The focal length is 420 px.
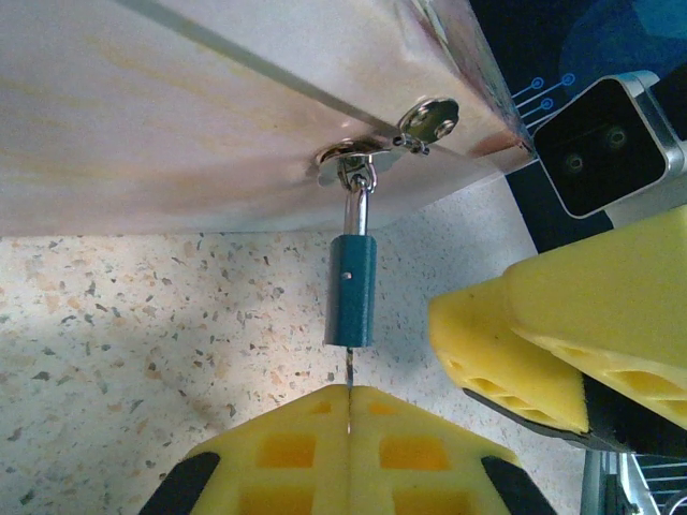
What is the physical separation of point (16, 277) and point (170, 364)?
3.9cm

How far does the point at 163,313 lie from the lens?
4.31 inches

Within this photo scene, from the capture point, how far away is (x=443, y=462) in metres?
0.065

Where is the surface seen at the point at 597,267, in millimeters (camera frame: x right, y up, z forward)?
(51, -2, 83)

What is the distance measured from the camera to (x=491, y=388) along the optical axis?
128 millimetres

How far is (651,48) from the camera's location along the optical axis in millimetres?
573

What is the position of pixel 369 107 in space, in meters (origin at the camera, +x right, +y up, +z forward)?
(0.005, 0.027, 0.076)

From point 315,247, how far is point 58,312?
0.327ft

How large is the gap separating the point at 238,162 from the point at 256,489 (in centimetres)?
5.9

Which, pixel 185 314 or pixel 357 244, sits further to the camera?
pixel 185 314

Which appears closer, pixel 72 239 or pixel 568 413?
pixel 72 239

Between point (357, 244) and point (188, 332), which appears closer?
point (357, 244)

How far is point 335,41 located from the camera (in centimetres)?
5.5

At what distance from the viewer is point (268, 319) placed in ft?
0.454

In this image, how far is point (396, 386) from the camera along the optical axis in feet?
0.604

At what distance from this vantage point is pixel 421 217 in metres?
0.284

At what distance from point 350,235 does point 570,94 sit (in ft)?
2.233

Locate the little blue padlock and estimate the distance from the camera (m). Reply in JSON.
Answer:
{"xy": [352, 290], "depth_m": 0.091}
